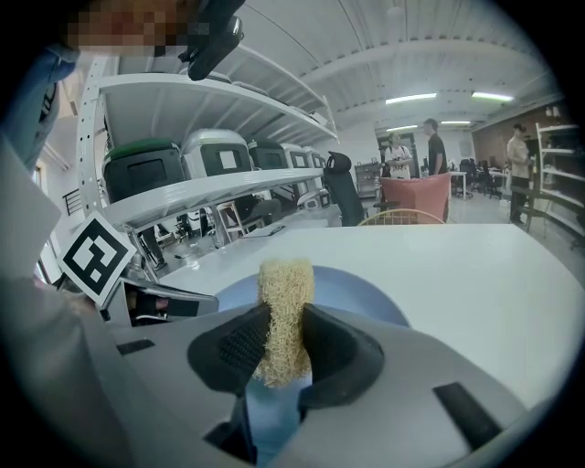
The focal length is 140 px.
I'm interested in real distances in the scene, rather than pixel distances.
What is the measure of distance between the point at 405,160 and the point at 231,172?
2.67 m

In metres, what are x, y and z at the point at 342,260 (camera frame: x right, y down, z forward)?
(0.113, 0.052, 0.280)

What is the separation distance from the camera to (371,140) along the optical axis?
3.52m

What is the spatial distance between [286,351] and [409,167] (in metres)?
2.89

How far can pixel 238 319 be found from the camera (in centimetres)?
7.8

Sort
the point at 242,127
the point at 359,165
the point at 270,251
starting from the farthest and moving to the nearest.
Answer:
the point at 359,165
the point at 242,127
the point at 270,251

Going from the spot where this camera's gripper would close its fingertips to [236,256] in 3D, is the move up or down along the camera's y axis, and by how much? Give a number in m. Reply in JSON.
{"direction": "down", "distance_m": 0.060}

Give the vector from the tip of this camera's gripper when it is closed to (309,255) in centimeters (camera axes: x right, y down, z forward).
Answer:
(5.8, -0.5, 23.5)

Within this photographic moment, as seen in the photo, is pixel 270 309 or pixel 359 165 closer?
pixel 270 309

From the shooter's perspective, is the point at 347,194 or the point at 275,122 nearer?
the point at 275,122

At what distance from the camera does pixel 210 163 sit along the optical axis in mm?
465

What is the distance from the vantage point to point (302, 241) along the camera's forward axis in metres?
0.43

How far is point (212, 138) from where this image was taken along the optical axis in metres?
0.45

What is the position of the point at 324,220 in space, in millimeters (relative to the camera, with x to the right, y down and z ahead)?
(274, -123, 1060)

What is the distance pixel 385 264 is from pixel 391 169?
2.56 meters

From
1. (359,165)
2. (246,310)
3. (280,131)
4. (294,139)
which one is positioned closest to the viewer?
(246,310)

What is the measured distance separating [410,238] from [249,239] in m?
0.96

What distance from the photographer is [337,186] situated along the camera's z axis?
0.93 meters

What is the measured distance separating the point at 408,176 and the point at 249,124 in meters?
2.46

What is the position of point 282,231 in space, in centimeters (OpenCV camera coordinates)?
(-4.5, -3.5, 101.2)

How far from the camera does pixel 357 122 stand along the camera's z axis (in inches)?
133.53

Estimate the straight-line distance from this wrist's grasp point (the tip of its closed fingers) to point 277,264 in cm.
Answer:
3.0

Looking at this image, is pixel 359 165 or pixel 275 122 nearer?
pixel 275 122

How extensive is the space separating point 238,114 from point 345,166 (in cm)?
86.6

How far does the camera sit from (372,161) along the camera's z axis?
12.373 ft

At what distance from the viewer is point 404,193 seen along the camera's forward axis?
93.5cm

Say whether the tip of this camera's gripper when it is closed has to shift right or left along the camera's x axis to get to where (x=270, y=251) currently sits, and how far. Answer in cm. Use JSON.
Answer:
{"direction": "left", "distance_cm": 5.2}
